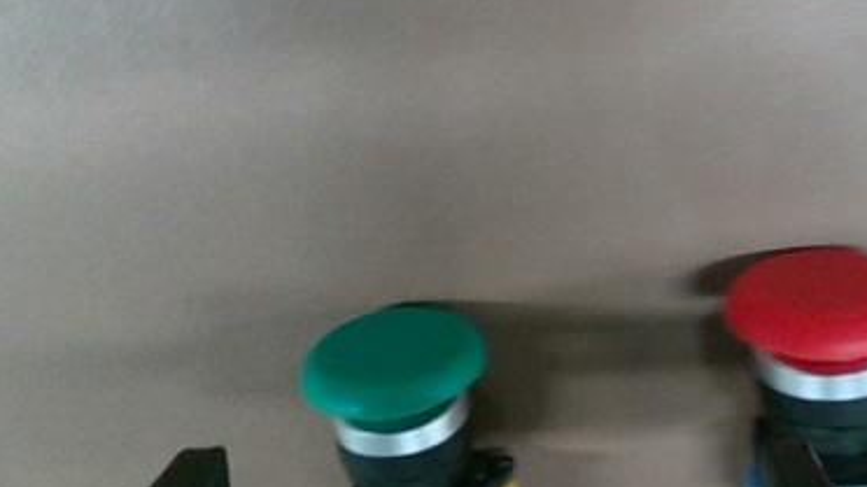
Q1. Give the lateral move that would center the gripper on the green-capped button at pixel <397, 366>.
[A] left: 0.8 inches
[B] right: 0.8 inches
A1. [A]

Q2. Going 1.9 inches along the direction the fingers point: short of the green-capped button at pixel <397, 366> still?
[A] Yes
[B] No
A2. [B]

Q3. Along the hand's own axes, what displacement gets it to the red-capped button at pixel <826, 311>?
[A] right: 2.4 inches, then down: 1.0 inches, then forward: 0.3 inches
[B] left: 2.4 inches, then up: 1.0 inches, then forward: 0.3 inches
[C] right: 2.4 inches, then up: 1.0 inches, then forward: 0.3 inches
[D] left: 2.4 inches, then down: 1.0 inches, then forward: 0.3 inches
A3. [C]

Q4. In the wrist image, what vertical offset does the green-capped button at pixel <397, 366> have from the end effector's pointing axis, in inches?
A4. up: 0.4 inches

